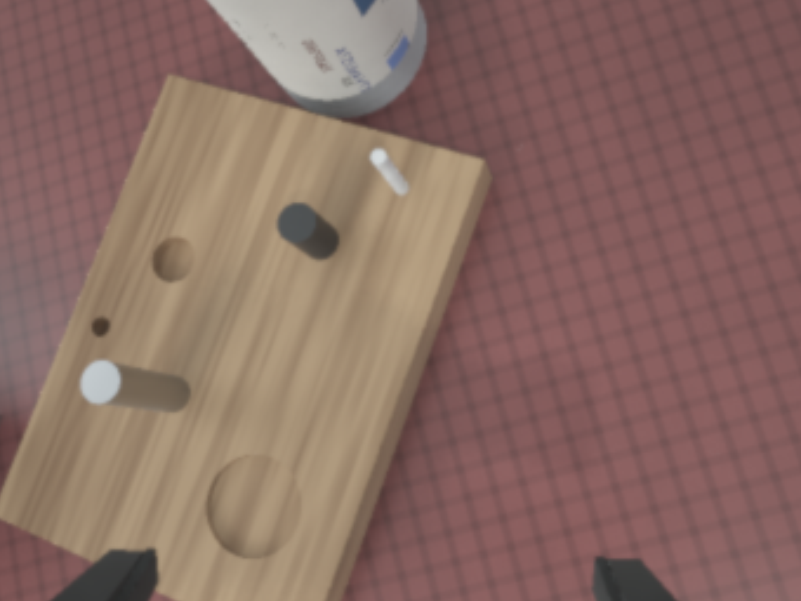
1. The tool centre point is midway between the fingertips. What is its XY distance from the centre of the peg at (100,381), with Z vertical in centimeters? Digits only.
10
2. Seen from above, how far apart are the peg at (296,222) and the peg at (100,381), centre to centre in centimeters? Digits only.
7
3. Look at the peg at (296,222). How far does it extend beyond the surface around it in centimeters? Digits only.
2
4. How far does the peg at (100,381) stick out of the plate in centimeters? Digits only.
4
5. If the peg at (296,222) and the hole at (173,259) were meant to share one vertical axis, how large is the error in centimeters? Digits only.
5
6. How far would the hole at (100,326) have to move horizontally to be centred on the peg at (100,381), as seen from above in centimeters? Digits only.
4
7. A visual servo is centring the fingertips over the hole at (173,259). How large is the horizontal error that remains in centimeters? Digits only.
13
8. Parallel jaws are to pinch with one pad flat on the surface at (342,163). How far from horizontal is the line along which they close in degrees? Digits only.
90
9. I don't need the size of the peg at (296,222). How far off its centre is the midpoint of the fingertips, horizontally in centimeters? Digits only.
10
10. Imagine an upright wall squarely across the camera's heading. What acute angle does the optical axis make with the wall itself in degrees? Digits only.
18
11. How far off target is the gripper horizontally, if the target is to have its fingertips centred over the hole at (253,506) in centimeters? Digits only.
6
